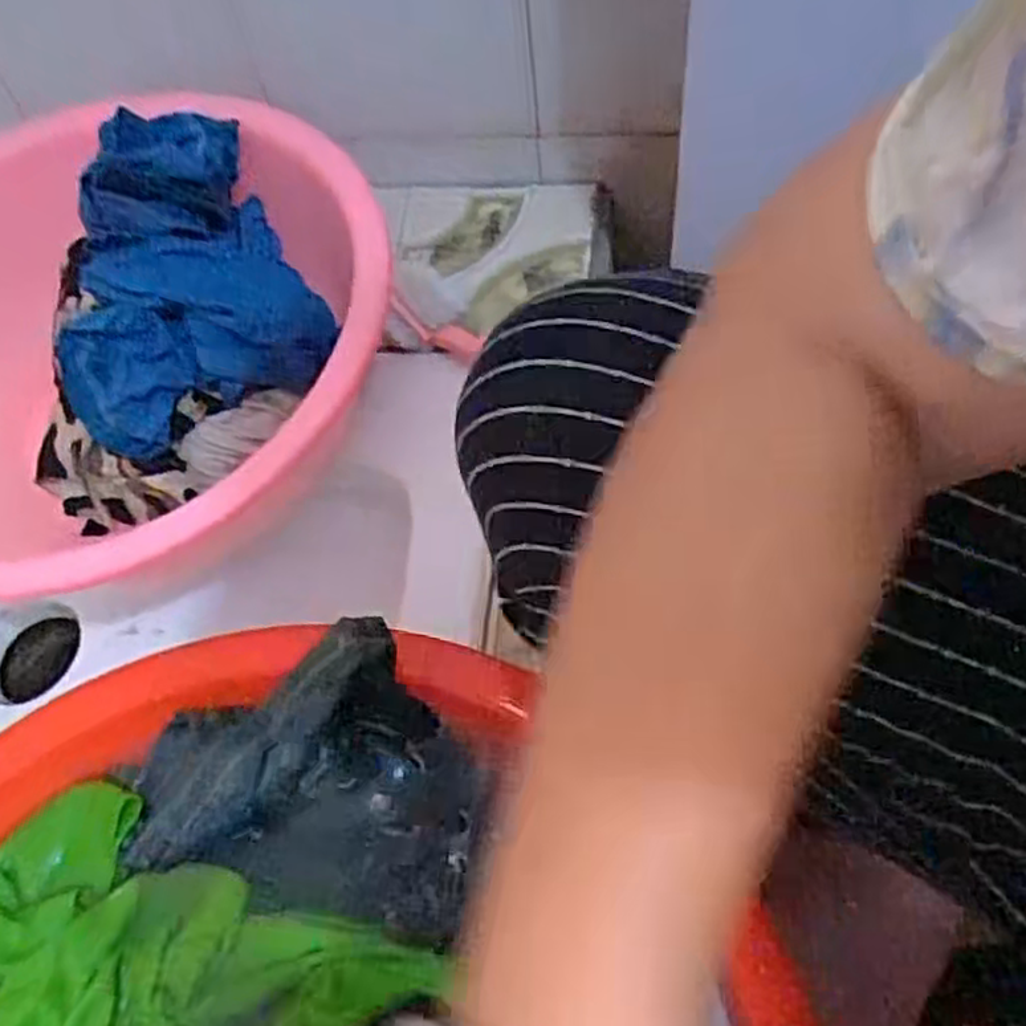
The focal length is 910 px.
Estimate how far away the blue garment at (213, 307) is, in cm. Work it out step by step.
Edge pixels: (162, 114), (160, 462)
Actual span ~ 22.3 cm
Span in the image = sqrt((162 - 160)**2 + (462 - 114)**2) = 348 px
Distance = focal length * actual span / span in the image = 910 * 22.3 / 348 = 58.3 cm
